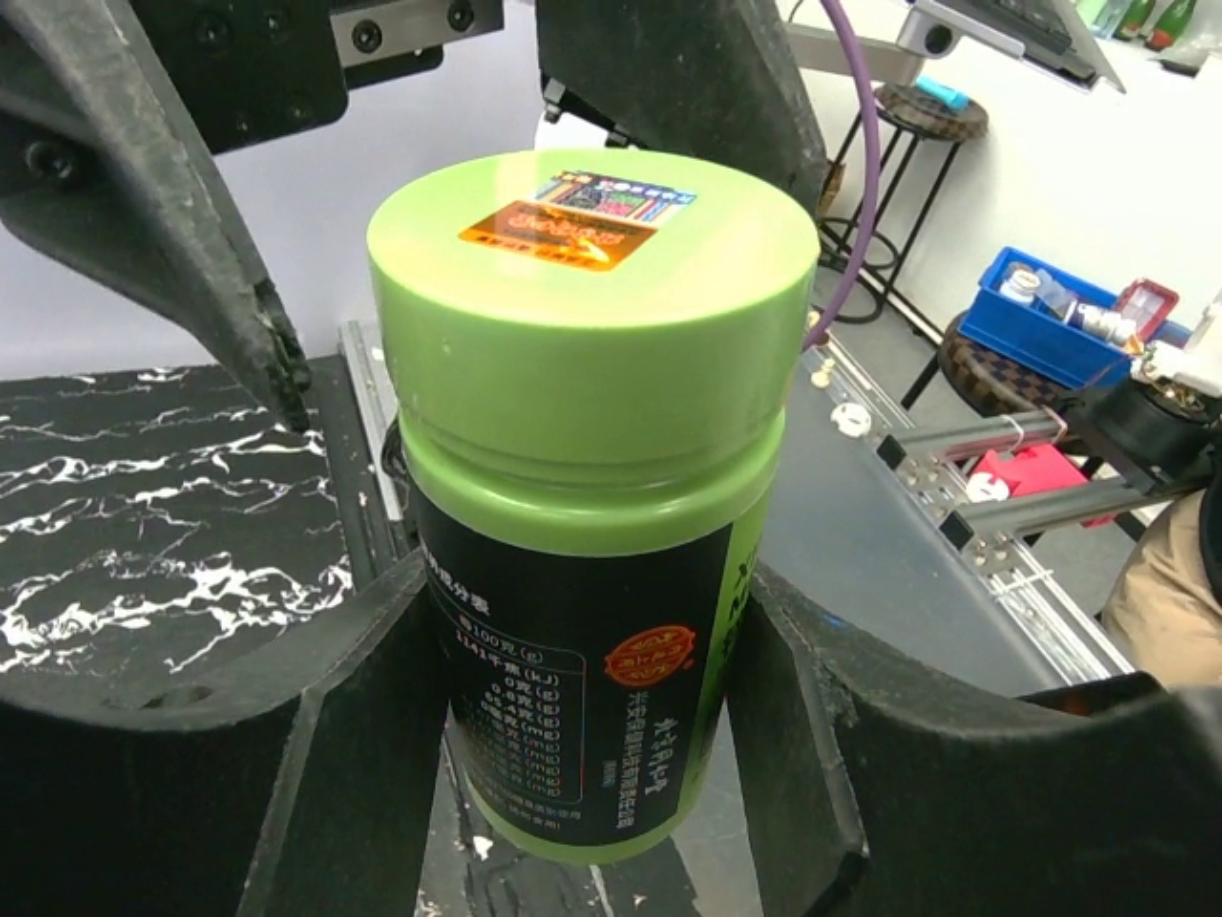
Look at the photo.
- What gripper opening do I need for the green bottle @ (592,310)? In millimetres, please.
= 44
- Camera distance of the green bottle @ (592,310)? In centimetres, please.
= 6.5
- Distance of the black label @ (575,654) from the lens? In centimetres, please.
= 9.2
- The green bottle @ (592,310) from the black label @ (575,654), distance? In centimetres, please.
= 4.5
